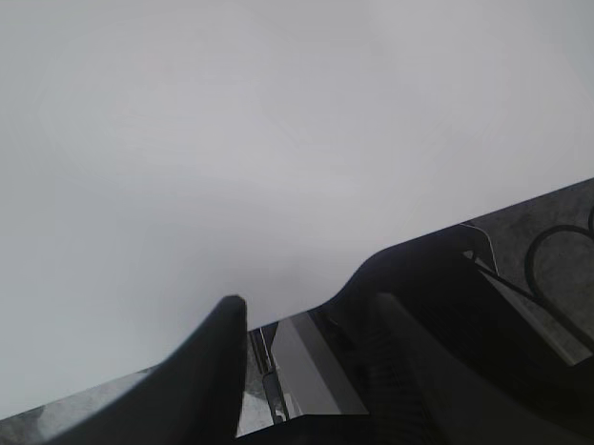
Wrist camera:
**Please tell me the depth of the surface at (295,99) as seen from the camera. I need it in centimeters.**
From the viewpoint of this photo, the surface at (295,99) is 31.7 cm away.

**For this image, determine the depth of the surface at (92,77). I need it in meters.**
In this image, the depth of the surface at (92,77) is roughly 0.296 m.

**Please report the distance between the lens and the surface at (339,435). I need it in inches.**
The surface at (339,435) sits 14.3 in from the camera.

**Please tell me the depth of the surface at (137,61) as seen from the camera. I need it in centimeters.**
Seen from the camera, the surface at (137,61) lies at a depth of 29.9 cm.

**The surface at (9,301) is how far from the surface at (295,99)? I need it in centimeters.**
From the surface at (295,99) to the surface at (9,301) it is 22.5 cm.

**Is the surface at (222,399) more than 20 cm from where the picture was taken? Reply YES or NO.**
NO

